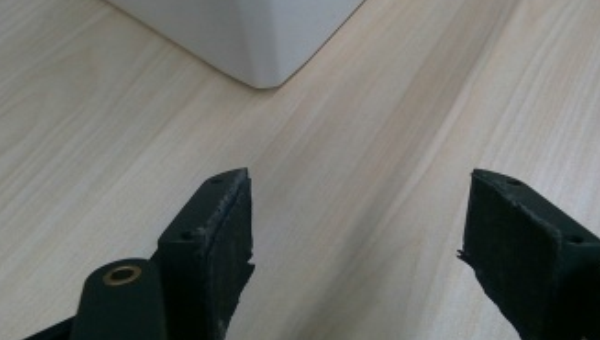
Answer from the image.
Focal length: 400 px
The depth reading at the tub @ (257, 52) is 0.17 m.
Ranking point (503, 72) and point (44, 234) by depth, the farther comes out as point (503, 72).
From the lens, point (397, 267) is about 0.16 m away.
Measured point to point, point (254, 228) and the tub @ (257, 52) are 0.07 m apart.
